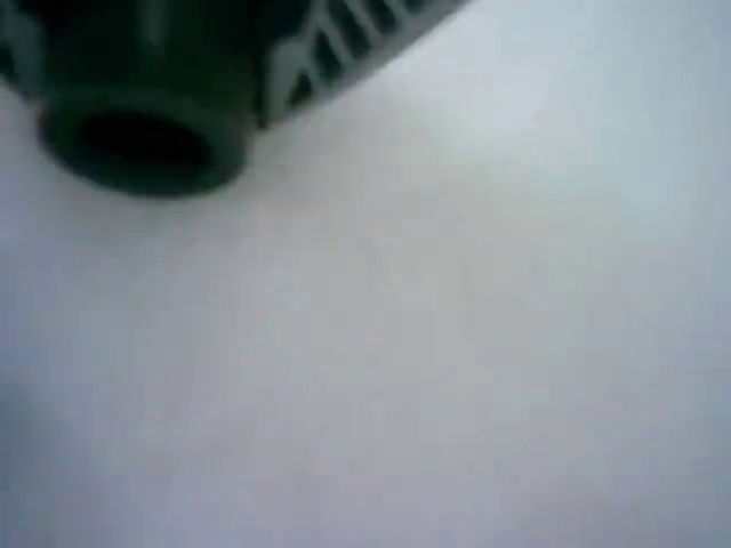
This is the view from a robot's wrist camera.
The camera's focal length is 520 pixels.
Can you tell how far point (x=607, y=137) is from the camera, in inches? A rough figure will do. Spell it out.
Five inches.
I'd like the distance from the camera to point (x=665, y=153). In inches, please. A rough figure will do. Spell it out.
Five inches.
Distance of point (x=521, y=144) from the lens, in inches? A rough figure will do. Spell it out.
Five inches.
